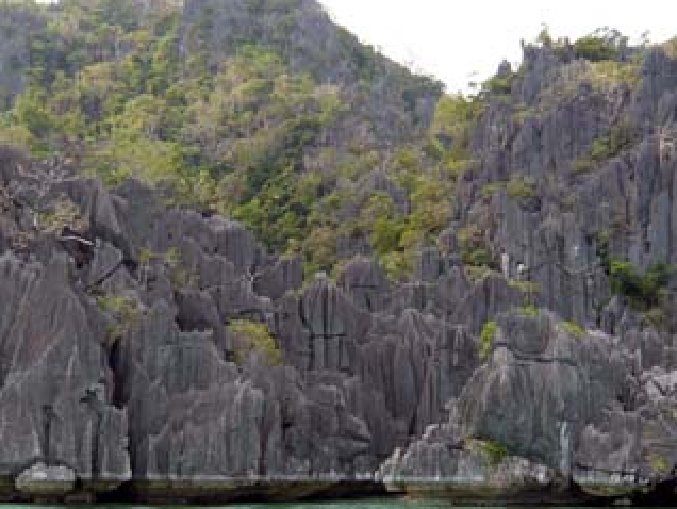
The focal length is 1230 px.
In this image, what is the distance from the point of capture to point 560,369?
6670 centimetres

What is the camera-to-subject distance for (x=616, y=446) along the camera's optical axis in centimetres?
6328

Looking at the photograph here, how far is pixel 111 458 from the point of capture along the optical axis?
62.5 metres

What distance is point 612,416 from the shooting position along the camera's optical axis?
212ft

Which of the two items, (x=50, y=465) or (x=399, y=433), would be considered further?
(x=399, y=433)

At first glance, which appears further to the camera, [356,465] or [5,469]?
[356,465]

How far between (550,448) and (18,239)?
3587cm

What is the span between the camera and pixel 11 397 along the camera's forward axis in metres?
62.1

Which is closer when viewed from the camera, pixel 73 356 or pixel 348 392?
pixel 73 356

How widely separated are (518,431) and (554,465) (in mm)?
2617

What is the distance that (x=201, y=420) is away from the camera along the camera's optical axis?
65401mm

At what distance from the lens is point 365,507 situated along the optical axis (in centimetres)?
6382

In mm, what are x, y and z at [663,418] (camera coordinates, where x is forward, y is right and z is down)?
(65371, 17438, 8798)

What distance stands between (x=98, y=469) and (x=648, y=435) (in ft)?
93.6

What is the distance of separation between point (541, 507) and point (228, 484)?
16.8 m

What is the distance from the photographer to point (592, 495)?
211 ft

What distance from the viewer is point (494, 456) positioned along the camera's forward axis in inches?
2517

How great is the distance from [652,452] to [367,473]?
17.9 m

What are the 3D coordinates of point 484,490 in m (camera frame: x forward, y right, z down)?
(64.50, 7.73, 12.53)

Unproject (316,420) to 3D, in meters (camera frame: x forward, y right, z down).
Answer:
(72.12, -1.32, 9.79)

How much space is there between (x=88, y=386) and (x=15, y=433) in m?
4.59
